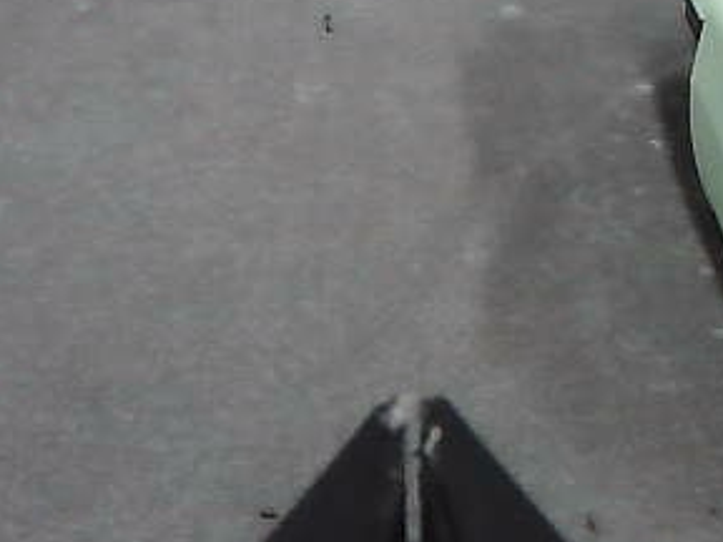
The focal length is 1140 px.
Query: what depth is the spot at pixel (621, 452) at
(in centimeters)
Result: Roughly 27.4cm.
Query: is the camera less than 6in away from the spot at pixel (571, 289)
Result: no
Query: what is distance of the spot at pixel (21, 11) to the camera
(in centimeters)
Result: The depth is 46.2cm.
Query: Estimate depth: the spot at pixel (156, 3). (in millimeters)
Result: I'd estimate 465mm.
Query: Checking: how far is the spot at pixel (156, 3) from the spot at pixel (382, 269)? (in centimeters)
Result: I get 19.7cm.
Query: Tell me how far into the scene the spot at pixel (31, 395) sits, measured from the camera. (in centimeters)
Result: It's roughly 29.3cm from the lens.
